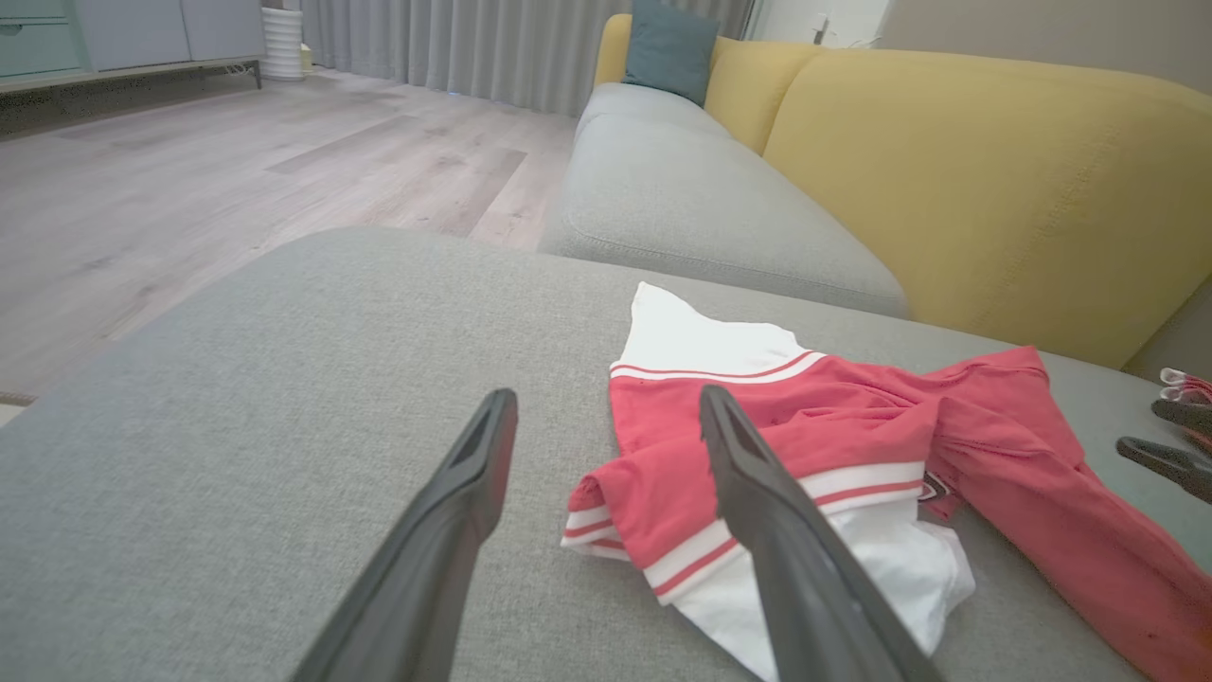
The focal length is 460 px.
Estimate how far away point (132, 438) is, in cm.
20.9
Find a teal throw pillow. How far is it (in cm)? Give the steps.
Location: (670, 48)
Edge pixels: (630, 43), (709, 59)
Size in the image = √((709 - 630)² + (59 - 43)²) = 81 px
True size ≈ 42.1 cm
Depth = focal length × true size / size in the image = 460 × 42.1 / 81 = 239.1 cm
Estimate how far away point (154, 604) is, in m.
0.159
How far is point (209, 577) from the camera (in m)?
0.168
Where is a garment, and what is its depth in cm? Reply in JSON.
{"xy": [856, 422], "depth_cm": 22.6}
